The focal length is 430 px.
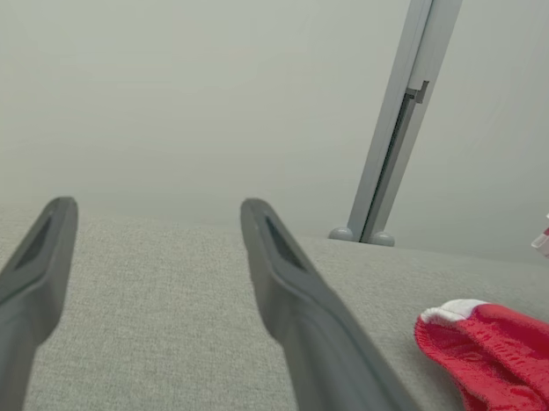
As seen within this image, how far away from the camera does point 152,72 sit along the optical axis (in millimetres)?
655

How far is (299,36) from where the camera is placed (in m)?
0.66

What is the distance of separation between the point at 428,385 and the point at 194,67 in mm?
532

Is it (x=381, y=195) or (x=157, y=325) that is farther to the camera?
(x=381, y=195)

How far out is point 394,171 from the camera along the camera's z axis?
2.560 feet

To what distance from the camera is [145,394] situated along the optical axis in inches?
9.74

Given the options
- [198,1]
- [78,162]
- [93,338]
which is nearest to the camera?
[93,338]

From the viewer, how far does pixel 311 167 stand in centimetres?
75.5

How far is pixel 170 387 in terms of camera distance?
10.09 inches

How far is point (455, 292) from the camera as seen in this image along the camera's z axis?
0.43m

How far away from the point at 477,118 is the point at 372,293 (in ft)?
1.56

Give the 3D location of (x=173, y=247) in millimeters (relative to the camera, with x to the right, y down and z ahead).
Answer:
(-96, 41, 409)

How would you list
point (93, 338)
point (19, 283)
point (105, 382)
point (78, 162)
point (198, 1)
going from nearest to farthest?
1. point (19, 283)
2. point (105, 382)
3. point (93, 338)
4. point (198, 1)
5. point (78, 162)

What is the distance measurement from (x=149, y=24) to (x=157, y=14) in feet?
0.06

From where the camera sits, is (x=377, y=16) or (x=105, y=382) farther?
(x=377, y=16)

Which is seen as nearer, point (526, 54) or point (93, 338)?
point (93, 338)

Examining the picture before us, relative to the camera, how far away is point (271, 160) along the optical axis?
0.74 m

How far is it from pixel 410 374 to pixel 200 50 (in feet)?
1.72

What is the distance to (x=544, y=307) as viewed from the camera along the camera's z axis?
17.12 inches

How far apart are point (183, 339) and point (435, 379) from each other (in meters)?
0.17

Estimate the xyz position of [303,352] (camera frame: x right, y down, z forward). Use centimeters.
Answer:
(0.4, 2.4, 7.5)

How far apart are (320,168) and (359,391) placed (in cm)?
70.0

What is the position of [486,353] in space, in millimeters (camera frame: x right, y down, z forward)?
(125, 90, 299)
